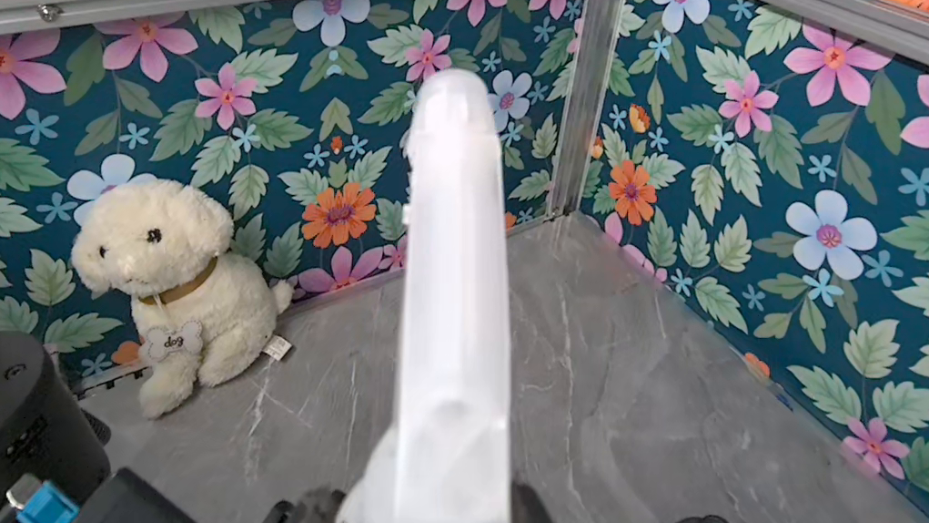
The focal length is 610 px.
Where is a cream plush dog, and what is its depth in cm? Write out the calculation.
Pixel: (156, 236)
Opposite edges: (138, 183), (231, 378)
Apparent size = √((231 - 138)² + (378 - 183)²) = 216 px
Real size ≈ 22.2 cm
Depth = focal length × real size / apparent size = 610 × 22.2 / 216 = 62.7 cm
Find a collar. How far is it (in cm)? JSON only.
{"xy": [186, 289], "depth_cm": 63.9}
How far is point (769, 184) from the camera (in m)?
0.676
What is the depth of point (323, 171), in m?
0.757
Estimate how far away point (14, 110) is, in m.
0.561
